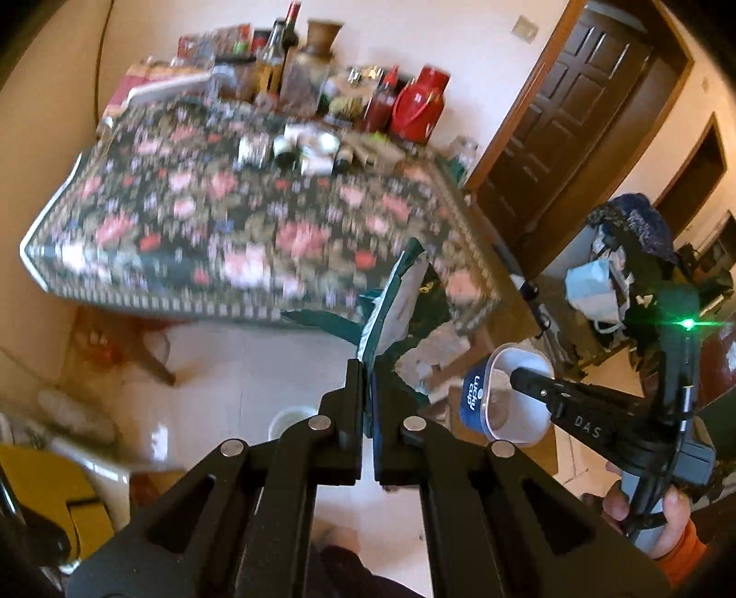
the dark door at (566, 120) camera depth = 115.6 centimeters.
